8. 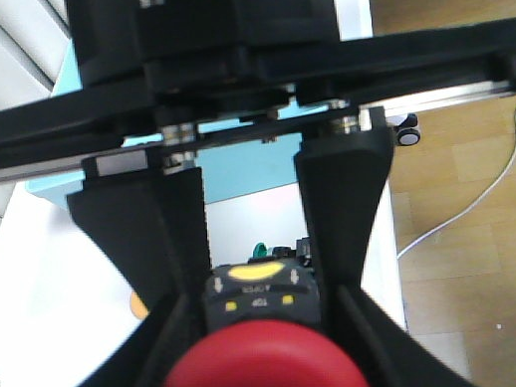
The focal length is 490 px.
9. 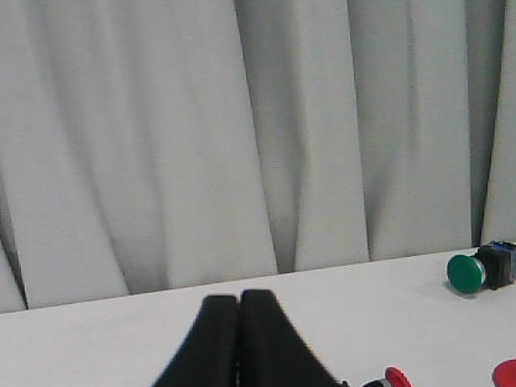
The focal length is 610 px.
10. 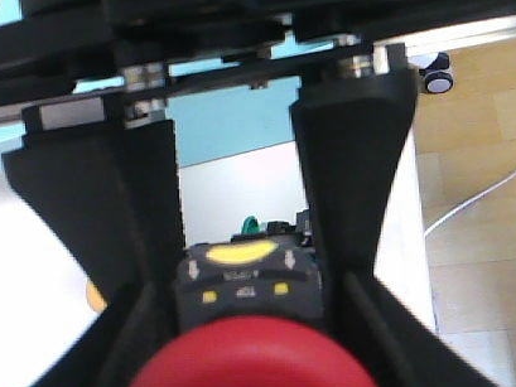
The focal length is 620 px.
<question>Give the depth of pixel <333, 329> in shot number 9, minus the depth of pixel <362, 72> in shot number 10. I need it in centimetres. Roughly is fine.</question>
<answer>45 centimeters</answer>
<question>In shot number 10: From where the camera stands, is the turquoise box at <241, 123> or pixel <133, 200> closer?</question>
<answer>pixel <133, 200></answer>
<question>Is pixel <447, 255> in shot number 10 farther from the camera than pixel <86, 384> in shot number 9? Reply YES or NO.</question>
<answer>YES</answer>
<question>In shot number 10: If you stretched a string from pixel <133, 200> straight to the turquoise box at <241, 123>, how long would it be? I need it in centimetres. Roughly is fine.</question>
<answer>33 centimeters</answer>
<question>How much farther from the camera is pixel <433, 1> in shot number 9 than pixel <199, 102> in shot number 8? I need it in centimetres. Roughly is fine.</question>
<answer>47 centimeters</answer>
